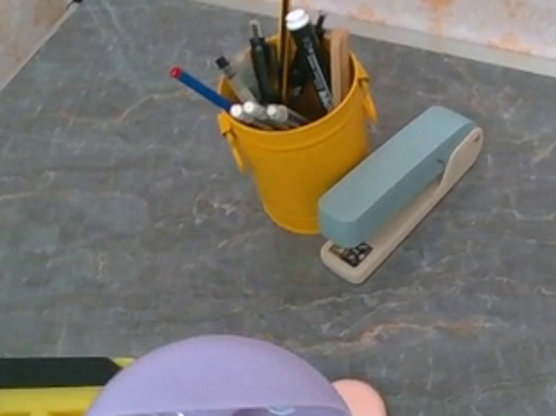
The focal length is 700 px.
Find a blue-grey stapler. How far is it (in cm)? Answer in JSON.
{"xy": [377, 203], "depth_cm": 47.0}
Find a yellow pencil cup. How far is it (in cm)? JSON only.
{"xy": [295, 165], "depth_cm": 46.8}
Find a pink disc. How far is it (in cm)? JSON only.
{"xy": [373, 413], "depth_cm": 43.8}
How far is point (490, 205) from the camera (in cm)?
53.0
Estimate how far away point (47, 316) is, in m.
0.534
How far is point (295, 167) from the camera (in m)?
0.470
